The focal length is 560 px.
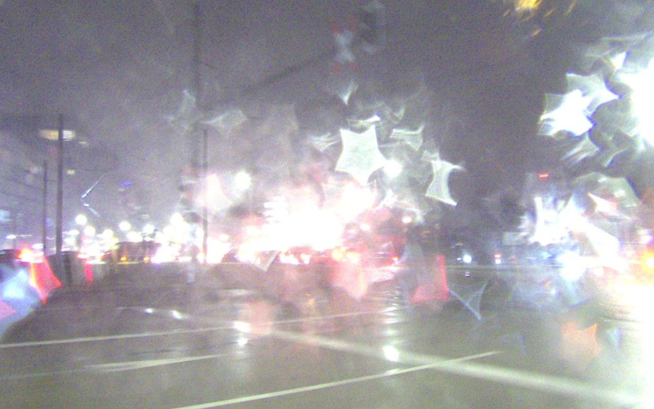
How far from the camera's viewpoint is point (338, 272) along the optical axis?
23742 mm

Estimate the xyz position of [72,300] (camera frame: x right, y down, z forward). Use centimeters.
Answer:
(-574, 208, 1234)

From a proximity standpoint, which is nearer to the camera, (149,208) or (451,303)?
(451,303)

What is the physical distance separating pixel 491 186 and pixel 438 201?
6530 millimetres

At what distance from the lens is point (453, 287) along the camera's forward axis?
18.1m

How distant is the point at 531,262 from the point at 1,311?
1659 inches

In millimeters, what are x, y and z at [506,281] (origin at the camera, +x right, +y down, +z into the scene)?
(14784, 6147, 46455)

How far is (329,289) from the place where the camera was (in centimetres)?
1623

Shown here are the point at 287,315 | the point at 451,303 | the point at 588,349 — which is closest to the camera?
the point at 588,349

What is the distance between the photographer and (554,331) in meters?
9.37

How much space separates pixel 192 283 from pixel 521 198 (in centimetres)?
3605

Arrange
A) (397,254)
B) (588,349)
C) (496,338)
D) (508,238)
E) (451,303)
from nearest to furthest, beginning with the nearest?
(588,349) < (496,338) < (451,303) < (508,238) < (397,254)

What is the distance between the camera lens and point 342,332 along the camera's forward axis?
8.82m

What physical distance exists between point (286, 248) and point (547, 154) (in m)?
23.0

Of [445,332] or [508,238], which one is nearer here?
[445,332]

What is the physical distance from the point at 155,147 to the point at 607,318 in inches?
508

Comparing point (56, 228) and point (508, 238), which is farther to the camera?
point (508, 238)

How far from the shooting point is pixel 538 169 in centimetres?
4614

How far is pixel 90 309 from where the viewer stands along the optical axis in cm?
1128

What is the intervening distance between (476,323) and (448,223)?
43.2 meters

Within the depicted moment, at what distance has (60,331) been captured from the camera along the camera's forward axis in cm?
859

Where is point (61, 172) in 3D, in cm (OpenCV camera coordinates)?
(-1529, -178, 3178)

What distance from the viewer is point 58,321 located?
9547 millimetres
